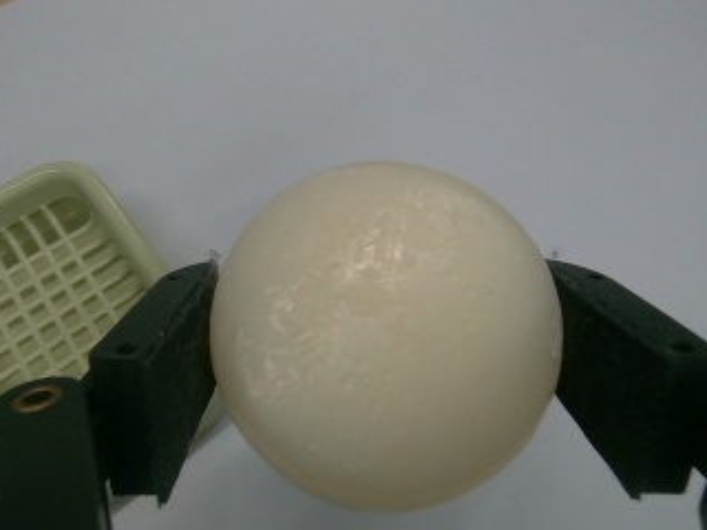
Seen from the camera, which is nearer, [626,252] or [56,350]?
[56,350]

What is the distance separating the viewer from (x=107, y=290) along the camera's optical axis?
18.3 cm

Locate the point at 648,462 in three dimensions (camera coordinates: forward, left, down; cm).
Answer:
(7.3, -4.3, 2.9)

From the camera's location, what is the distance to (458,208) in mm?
84

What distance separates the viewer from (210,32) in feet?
0.91

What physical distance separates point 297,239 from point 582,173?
19.9 cm

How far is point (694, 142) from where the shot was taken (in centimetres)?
24.9

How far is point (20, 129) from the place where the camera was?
0.24 meters

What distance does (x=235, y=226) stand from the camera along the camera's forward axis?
217 mm

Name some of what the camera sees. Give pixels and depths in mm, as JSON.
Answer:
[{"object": "slatted grid floor", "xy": [16, 294], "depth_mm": 181}]

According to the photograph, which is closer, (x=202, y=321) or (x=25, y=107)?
(x=202, y=321)

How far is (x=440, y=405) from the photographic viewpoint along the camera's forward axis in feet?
0.24

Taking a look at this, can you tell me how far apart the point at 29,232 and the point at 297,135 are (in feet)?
0.42

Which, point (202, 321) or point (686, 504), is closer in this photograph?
point (202, 321)

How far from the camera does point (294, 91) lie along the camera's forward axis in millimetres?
257

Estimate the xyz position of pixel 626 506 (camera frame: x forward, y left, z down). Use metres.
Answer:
(0.168, -0.093, 0.083)

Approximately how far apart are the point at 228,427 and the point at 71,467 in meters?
0.13

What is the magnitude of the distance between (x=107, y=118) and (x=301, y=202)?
20.9cm
